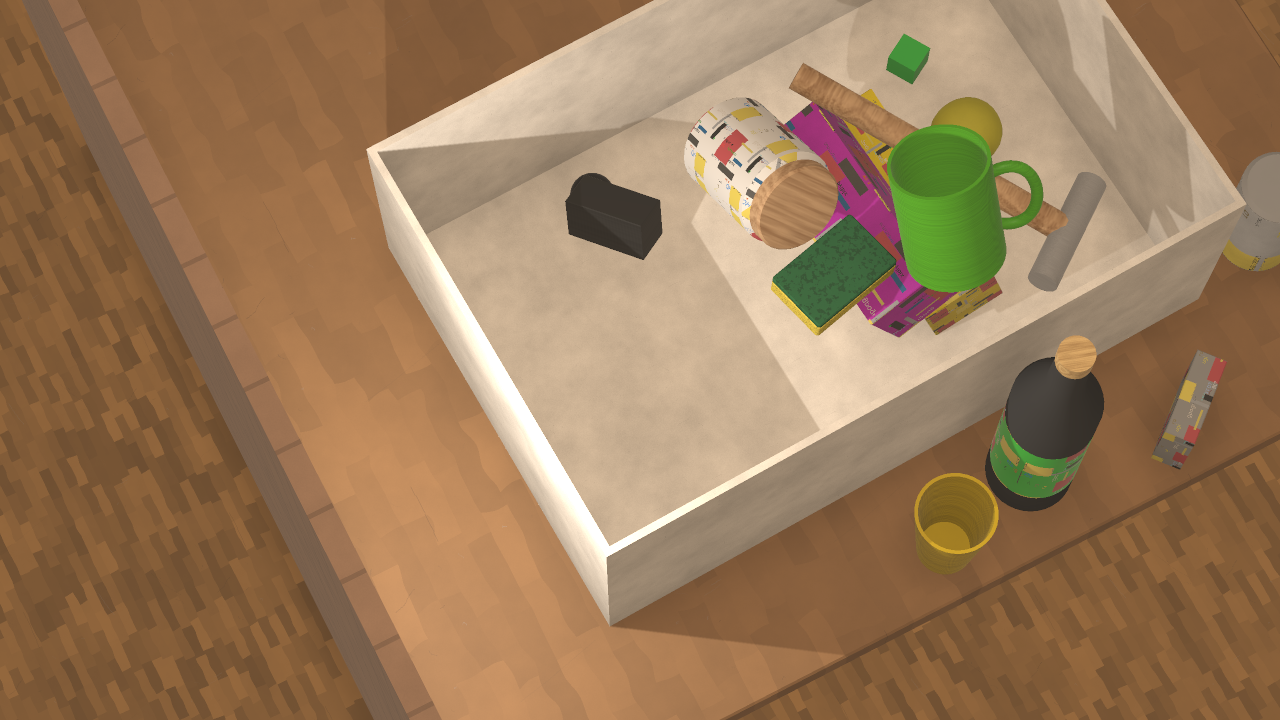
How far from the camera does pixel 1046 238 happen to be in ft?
8.141

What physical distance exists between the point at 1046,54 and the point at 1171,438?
0.377m

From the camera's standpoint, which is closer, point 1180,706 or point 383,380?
point 383,380

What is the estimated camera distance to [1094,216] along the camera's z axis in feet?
8.544

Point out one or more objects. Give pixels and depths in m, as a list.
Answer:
- bottle (1046, 428): 2.329 m
- cup (953, 521): 2.505 m

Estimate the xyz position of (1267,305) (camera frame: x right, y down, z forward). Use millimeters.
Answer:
(556, -48, 2579)

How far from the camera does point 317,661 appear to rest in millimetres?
3415

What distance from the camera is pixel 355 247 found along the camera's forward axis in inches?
102.33

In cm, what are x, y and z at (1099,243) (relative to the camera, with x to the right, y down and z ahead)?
(41.0, -10.4, 259.6)

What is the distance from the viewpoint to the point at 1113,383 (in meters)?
2.555

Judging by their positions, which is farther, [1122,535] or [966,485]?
[1122,535]

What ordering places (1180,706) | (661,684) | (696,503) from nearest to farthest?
(696,503) → (661,684) → (1180,706)

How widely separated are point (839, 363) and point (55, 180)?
4.628 feet

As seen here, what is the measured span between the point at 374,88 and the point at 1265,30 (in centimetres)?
147.1

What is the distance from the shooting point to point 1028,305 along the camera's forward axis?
8.452 ft

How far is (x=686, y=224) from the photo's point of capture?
8.539ft

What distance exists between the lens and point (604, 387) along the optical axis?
8.372 feet

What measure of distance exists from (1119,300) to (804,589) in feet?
1.191
